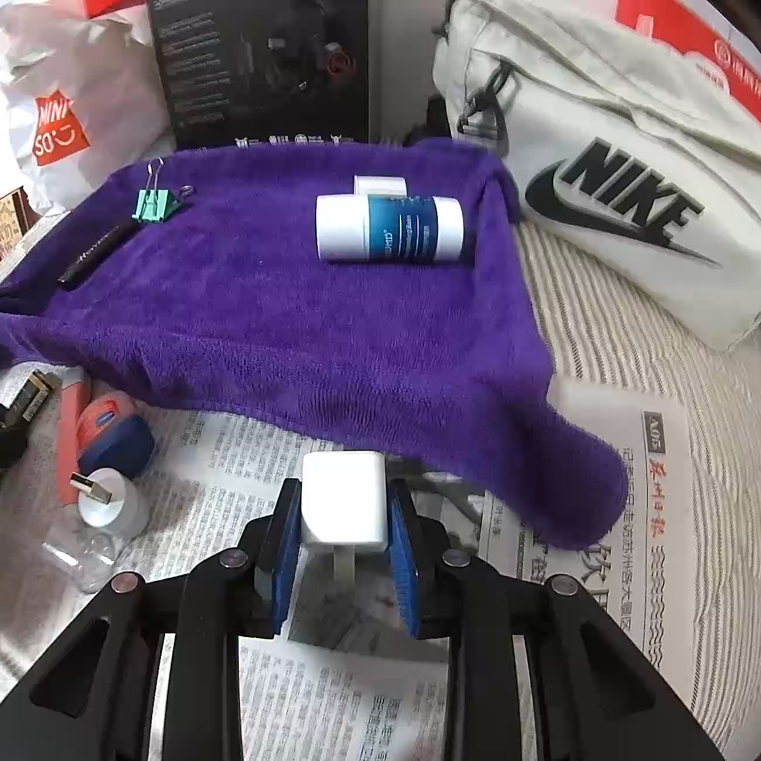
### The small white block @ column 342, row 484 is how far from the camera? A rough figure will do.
11cm

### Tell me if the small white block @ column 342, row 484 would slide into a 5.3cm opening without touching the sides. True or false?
true

